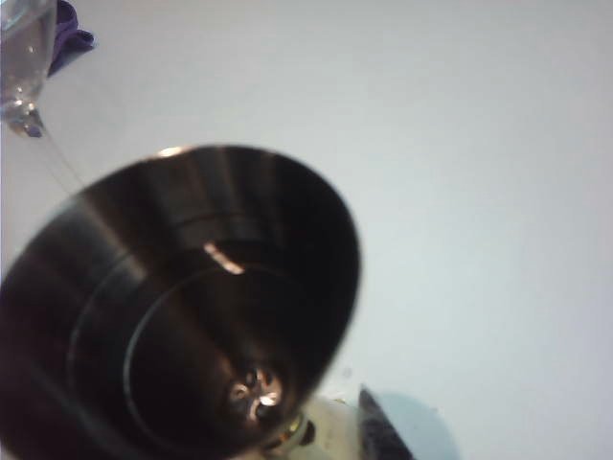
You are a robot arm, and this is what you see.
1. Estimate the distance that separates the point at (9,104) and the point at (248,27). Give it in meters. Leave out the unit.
0.272
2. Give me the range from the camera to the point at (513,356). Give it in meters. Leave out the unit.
0.162
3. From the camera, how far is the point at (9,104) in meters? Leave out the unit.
0.136
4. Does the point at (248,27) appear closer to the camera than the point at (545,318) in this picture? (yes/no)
no
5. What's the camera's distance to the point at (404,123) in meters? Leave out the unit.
0.258
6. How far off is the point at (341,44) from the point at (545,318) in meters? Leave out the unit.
0.246
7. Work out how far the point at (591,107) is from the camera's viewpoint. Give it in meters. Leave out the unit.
0.244
